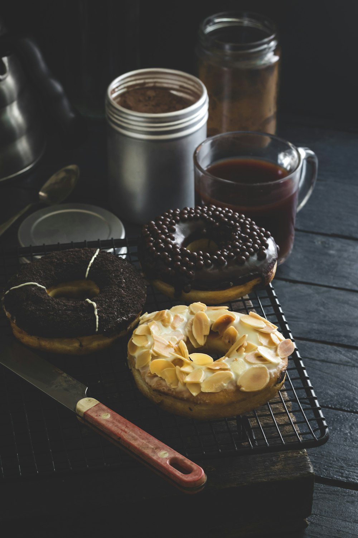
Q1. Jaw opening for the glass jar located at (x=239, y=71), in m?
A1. Looks like 0.065 m.

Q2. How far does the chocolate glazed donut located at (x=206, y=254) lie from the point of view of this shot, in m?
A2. That's 0.607 m.

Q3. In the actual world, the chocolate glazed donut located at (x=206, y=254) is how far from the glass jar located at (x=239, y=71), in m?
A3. Looks like 0.195 m.

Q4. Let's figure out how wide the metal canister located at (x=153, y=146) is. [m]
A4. roughly 0.065 m

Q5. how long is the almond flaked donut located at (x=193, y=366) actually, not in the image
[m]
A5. Maybe 0.094 m.

